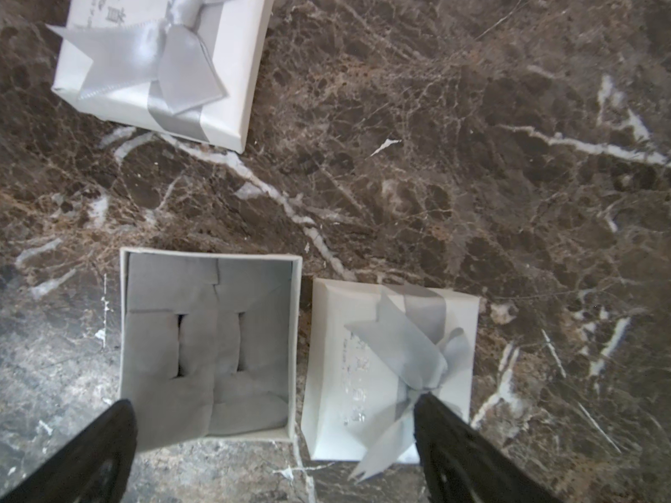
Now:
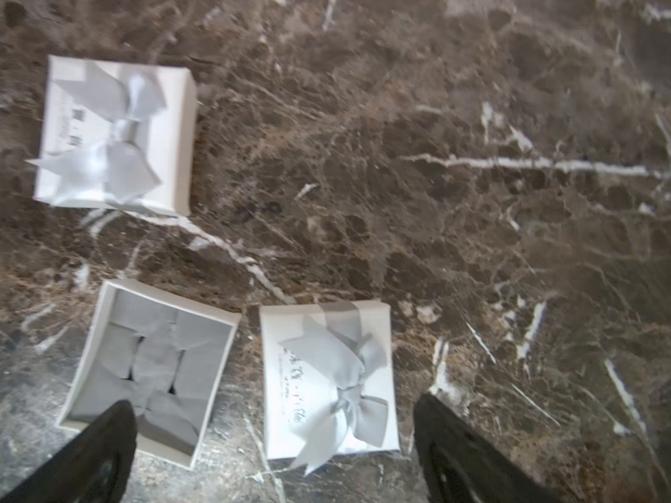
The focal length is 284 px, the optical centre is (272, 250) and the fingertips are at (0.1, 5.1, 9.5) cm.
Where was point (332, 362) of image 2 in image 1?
[406, 356]
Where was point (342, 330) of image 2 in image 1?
[422, 320]
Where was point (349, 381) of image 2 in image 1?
[428, 382]
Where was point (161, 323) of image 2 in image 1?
[203, 289]
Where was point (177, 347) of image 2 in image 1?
[232, 310]
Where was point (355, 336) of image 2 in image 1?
[436, 329]
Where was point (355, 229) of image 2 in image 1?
[436, 203]
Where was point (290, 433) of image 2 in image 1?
[345, 433]
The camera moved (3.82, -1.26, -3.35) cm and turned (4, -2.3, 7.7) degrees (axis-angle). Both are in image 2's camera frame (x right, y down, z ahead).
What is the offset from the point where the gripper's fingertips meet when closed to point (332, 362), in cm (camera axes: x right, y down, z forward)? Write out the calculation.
In image 1: (406, 356)
Lens distortion: small
With the camera's turn undone = (406, 356) rotated by (-4, 2.3, -7.7) degrees = (439, 361)
Parallax in x = 439 − 332 = 107 px
Pixels from centre = 439 − 272 = 167 px
Depth = (focal length × move right − pixels from centre × move ahead) / parallax = (284 × 3.82 − 167 × (-3.35)) / 107 = (1084.88 − (-559.45)) / 107 = 1644.33 / 107 = 15.4 cm
Right of the camera ≈ 3.2 cm
Down from the camera ≈ 5.6 cm
From the fingertips = (right, down, depth) − fingertips = (3.2, 5.6, 15.4) − (0.1, 5.1, 9.5) = (3.1, 0.5, 5.9) cm
Between the fingers? no
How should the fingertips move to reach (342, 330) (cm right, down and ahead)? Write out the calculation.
In image 1: (422, 320)
Lens distortion: small
With the camera's turn undone = (422, 320) rotated by (-4, 2.3, -7.7) degrees = (450, 321)
Parallax in x = 450 − 342 = 108 px
Pixels from centre = 450 − 272 = 178 px
Depth = (focal length × move right − pixels from centre × move ahead) / parallax = (284 × 3.82 − 178 × (-3.35)) / 108 = (1084.88 − (-596.3)) / 108 = 1681.18 / 108 = 15.6 cm
Right of the camera ≈ 3.8 cm
Down from the camera ≈ 4.1 cm
From the fingertips = (right, down, depth) − fingertips = (3.8, 4.1, 15.6) − (0.1, 5.1, 9.5) = (3.7, -1.0, 6.1) cm
Between the fingers? no
